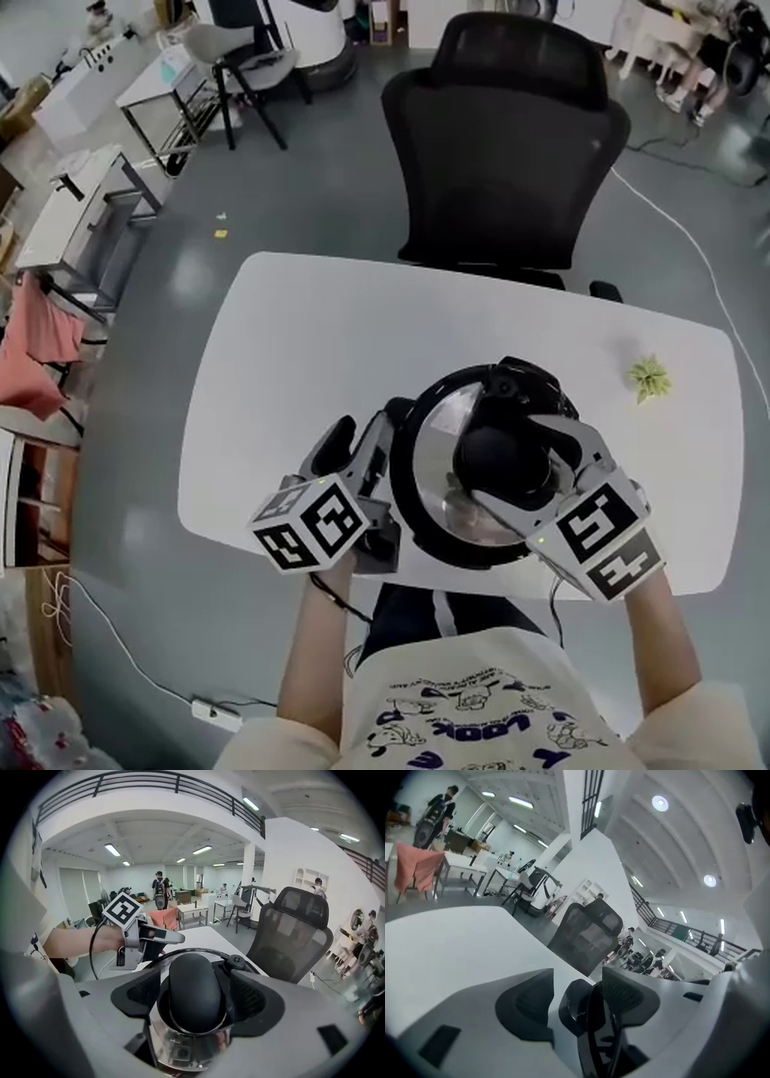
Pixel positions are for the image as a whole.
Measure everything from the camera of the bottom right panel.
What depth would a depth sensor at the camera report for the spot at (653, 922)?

5.30 meters

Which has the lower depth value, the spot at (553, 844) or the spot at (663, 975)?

the spot at (553, 844)

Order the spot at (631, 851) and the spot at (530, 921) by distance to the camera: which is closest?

the spot at (530, 921)

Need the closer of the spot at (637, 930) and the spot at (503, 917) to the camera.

the spot at (503, 917)

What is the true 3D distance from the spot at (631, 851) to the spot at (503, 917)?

7.15 meters

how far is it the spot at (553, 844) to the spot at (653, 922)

6.71 meters

